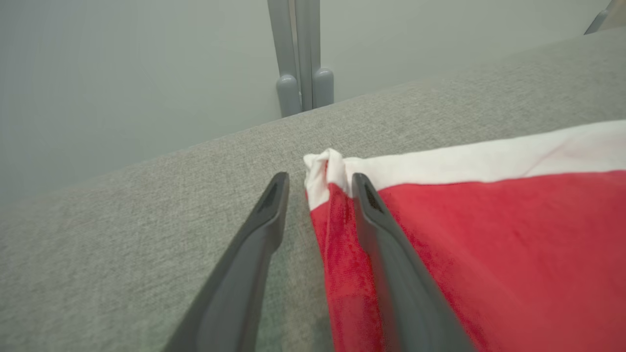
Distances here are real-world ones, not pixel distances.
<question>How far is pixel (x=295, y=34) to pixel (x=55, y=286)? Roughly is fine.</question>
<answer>approx 39 centimetres</answer>
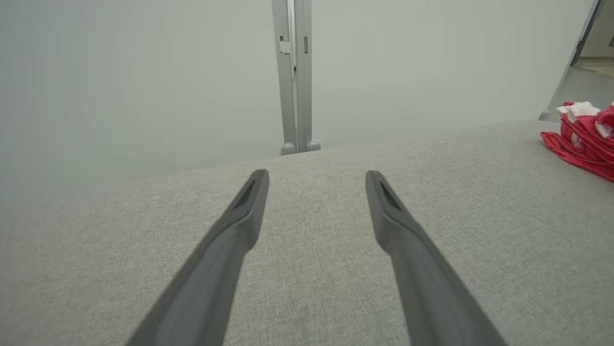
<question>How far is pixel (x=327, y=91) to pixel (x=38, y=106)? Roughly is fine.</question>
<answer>approx 63 centimetres</answer>
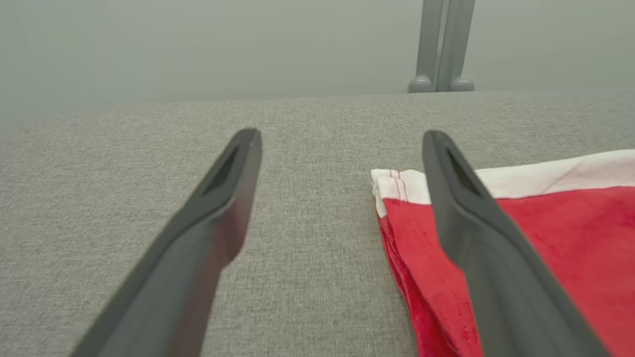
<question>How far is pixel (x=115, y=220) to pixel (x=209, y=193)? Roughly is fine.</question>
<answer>approx 18 centimetres</answer>
